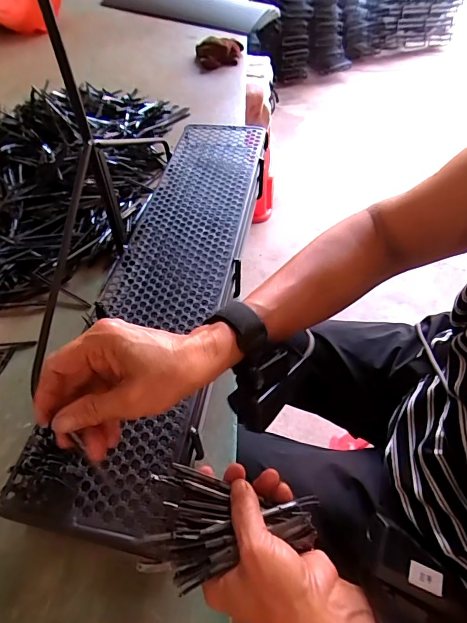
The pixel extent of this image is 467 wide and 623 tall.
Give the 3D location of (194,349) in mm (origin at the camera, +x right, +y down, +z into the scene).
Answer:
(-28, 26, 279)

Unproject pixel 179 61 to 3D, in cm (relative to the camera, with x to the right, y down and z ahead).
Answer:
(-13.4, -61.8, 91.3)

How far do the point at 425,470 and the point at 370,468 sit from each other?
8.3 cm

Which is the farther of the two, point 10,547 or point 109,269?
point 109,269

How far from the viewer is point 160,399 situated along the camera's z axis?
26.0 cm

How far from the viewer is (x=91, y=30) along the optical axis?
97.3cm

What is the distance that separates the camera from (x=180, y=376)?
267 mm

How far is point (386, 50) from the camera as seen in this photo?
2.004 metres

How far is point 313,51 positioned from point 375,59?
493 millimetres

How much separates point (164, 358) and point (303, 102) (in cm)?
188.2

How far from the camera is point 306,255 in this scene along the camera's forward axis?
1.128 ft

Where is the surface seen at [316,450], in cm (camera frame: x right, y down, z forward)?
(10.0, 16.8, 50.0)

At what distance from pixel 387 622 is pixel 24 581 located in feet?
1.025

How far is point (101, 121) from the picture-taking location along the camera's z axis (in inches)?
27.03

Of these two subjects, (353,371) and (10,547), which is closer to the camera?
(10,547)

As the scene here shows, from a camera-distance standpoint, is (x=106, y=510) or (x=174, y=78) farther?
(x=174, y=78)

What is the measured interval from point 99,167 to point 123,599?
1.334 ft

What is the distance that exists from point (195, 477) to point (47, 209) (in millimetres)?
473

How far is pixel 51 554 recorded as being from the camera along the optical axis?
38.3 cm

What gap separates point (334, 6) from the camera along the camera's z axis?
5.315 feet

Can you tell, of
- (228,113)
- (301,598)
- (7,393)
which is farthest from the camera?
(228,113)

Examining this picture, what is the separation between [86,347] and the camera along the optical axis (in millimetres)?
256

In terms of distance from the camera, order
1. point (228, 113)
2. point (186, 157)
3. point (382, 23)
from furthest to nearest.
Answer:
point (382, 23)
point (228, 113)
point (186, 157)
